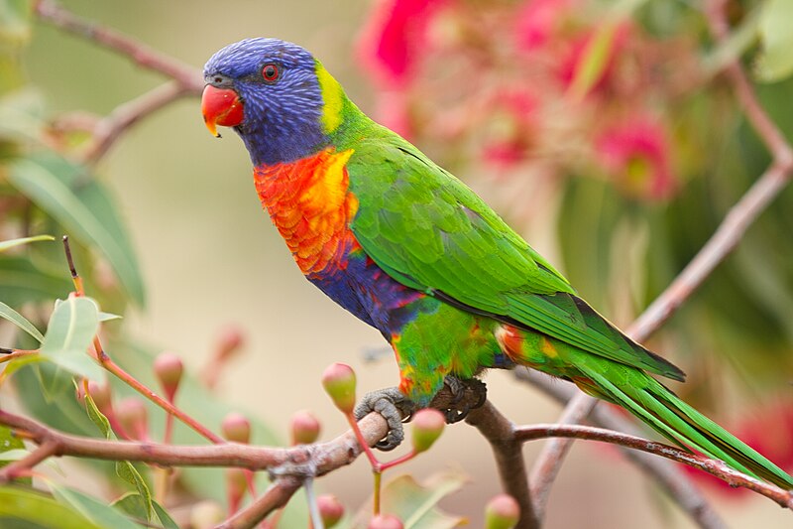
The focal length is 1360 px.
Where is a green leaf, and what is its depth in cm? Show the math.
Pixel: (79, 210)
Opposite edges: (30, 159), (143, 304)
Size in pixels = sqrt((143 - 30)^2 + (304 - 159)^2) = 184 px
Actual size ≈ 7.5 cm
Depth = focal length * actual size / size in pixels = 1360 * 7.5 / 184 = 55.4 cm
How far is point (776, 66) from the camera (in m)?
0.477
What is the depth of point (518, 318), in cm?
45.6
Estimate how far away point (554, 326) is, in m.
0.452
